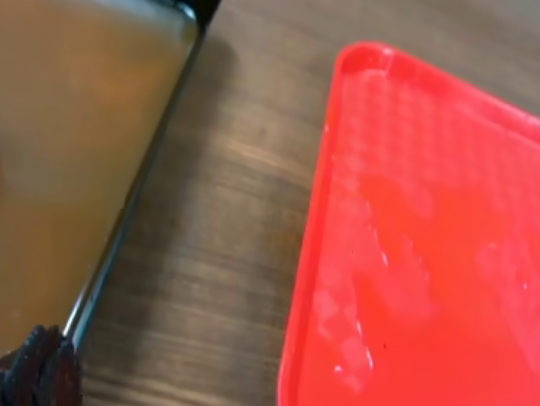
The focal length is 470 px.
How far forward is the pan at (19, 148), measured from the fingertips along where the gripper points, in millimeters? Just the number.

116

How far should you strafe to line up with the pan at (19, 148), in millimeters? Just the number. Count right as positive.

-124

